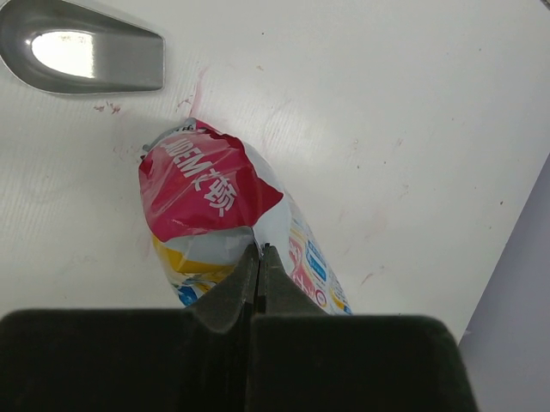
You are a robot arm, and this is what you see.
closest to lens, the surface at column 376, row 19 or the surface at column 537, row 55: The surface at column 376, row 19.
the surface at column 215, row 352 z distance from camera: 1.8 inches.
estimated 3D distance, the surface at column 376, row 19 to the surface at column 247, row 31: 7.5 inches.
viewer distance to the surface at column 70, row 202: 14.6 inches.
the surface at column 247, row 31 depth: 15.5 inches.
